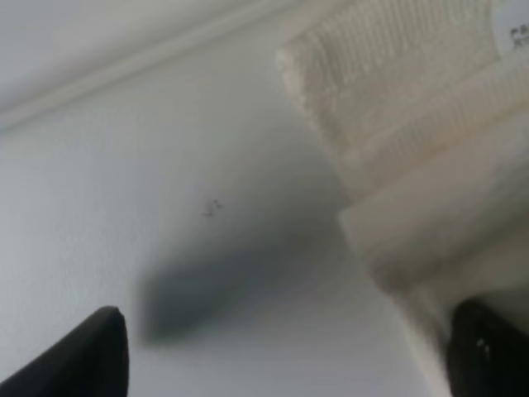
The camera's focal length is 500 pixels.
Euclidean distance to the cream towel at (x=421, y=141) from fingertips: 5.4 centimeters
